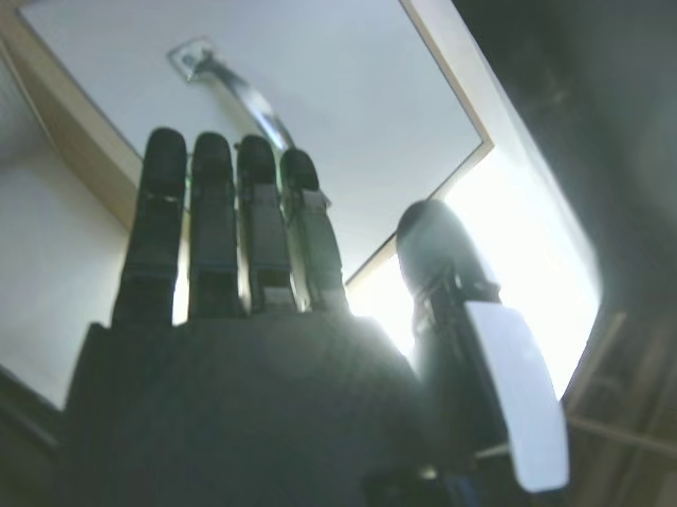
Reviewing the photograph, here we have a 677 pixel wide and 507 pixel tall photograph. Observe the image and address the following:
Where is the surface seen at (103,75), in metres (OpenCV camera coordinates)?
(-0.142, -0.119, 0.193)

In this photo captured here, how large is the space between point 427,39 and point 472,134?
102 mm

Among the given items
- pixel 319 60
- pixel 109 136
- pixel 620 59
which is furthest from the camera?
pixel 620 59

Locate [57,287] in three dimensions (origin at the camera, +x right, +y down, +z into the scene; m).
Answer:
(-0.300, 0.016, 0.345)

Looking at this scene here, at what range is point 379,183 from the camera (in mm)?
292

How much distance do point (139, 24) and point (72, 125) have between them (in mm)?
77

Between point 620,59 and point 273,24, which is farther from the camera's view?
point 620,59

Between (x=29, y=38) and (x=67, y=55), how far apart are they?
0.019m

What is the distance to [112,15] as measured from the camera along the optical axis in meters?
0.197

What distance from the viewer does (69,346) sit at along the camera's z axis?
0.345m

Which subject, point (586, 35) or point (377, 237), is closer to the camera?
point (377, 237)

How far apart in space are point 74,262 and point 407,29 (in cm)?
41.8

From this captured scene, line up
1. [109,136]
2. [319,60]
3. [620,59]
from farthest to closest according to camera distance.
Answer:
[620,59], [319,60], [109,136]

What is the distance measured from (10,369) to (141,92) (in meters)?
0.322

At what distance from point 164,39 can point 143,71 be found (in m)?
0.028

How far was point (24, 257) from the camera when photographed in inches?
13.13

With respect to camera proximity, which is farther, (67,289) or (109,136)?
(67,289)

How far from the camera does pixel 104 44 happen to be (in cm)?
19.4

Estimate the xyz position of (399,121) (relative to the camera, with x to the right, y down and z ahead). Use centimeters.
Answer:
(5.4, -13.6, 30.3)

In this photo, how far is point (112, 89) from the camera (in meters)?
0.195

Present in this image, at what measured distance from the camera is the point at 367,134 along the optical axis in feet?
0.945

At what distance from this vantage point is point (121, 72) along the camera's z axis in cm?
19.8

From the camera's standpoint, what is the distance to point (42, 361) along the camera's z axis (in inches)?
13.17
